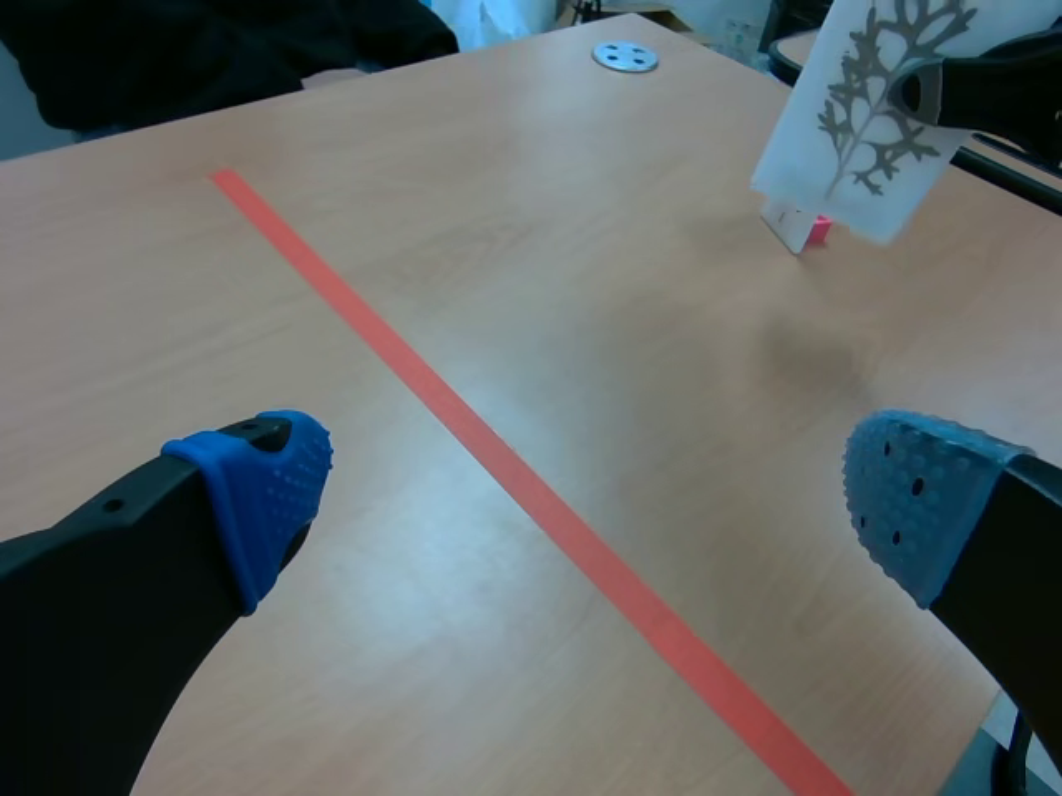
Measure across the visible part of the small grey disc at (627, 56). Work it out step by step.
Physical size ≈ 6.8 cm
Edges: (592, 53), (657, 59)
Size in the image = √((657 − 592)² + (59 − 53)²) = 65 px
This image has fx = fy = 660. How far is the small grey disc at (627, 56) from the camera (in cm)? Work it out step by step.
Distance from the camera = focal length × physical size ÷ size in the image = 660 × 6.8 ÷ 65 = 69.0 cm
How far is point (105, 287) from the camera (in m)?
0.393
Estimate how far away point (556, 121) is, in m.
0.557
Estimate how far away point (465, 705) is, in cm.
27.0
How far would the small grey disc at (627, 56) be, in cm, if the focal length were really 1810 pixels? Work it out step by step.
Distance from the camera = focal length × physical size ÷ size in the image = 1810 × 6.8 ÷ 65 = 189.4 cm
